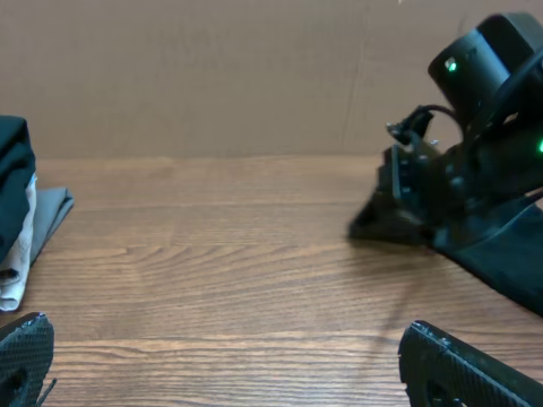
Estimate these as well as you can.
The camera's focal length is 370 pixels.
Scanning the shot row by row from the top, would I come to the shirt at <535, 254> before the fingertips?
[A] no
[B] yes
[B]
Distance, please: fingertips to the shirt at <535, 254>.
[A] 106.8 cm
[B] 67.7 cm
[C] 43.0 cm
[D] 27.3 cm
[C]
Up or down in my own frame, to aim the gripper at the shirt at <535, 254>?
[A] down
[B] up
[A]
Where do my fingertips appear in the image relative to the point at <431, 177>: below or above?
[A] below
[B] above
[A]
